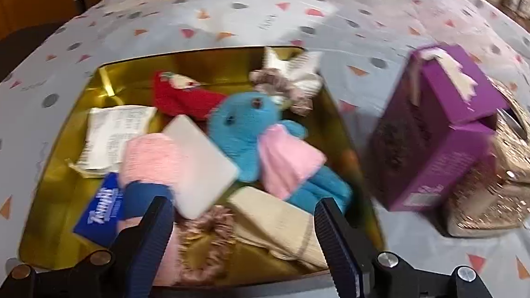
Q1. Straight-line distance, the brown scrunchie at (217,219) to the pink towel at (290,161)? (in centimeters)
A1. 7.6 centimeters

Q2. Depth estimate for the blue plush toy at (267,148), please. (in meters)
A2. 0.240 meters

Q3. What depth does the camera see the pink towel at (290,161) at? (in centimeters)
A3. 23.3 centimeters

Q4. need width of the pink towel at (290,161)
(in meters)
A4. 0.054 meters

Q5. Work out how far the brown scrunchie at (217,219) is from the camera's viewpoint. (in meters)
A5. 0.216 meters

